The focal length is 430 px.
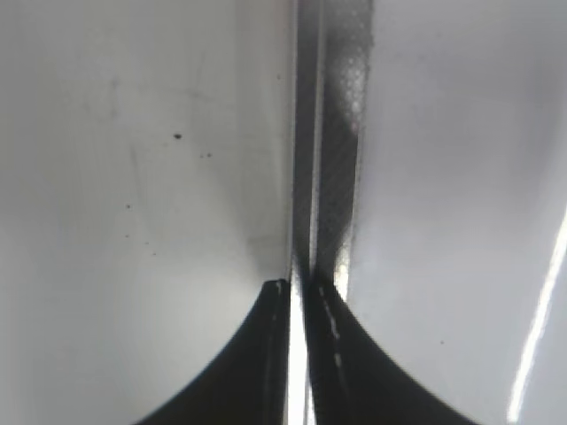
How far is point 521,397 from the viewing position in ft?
0.49

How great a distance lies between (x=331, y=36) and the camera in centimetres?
10.1

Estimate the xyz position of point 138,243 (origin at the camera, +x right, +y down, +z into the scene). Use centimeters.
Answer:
(-4.1, 1.3, 12.3)

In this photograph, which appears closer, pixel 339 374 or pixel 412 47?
pixel 339 374

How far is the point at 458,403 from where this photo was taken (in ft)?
0.49

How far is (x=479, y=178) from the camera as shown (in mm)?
117

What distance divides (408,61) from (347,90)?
0.051 feet

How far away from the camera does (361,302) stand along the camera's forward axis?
0.427ft

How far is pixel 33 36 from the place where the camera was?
9.9cm

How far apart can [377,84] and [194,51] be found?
0.145 ft

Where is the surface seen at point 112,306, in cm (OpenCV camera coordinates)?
(-4.9, 3.1, 12.7)

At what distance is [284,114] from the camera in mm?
109

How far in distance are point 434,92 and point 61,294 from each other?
11.4 centimetres

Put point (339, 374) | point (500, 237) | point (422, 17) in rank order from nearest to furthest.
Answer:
1. point (339, 374)
2. point (422, 17)
3. point (500, 237)

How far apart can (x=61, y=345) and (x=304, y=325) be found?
0.239 feet

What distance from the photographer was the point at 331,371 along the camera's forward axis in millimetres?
78

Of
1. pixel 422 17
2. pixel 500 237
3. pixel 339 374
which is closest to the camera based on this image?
pixel 339 374

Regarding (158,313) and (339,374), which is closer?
(339,374)

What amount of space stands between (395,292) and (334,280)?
0.75 inches

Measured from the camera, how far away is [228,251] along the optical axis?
0.408 feet

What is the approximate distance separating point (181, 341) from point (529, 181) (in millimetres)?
109

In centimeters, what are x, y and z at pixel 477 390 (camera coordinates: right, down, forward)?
(6.4, 6.4, 14.6)
